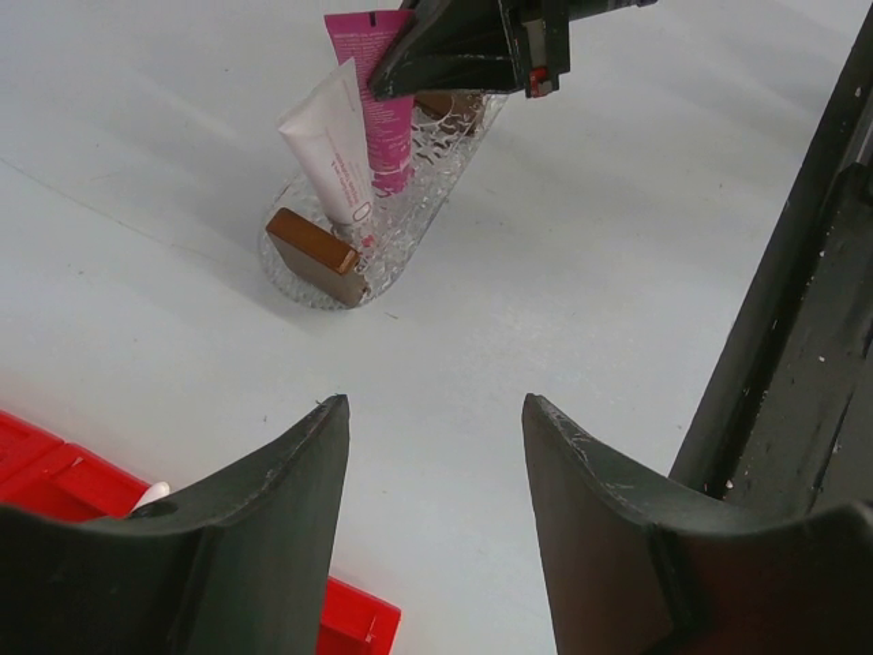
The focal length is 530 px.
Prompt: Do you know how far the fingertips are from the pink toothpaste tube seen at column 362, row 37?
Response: From the fingertips, the distance to the pink toothpaste tube seen at column 362, row 37 comes to 20.5 centimetres.

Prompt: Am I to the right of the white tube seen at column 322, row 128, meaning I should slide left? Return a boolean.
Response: true

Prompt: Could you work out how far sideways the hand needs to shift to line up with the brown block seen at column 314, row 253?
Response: The lateral move that lines the hand up with the brown block seen at column 314, row 253 is 7.7 centimetres to the left.

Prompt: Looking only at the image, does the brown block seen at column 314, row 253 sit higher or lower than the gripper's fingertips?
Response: The brown block seen at column 314, row 253 is higher in the image.

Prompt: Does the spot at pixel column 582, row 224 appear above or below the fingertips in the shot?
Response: In the shot, the spot at pixel column 582, row 224 is above the fingertips.

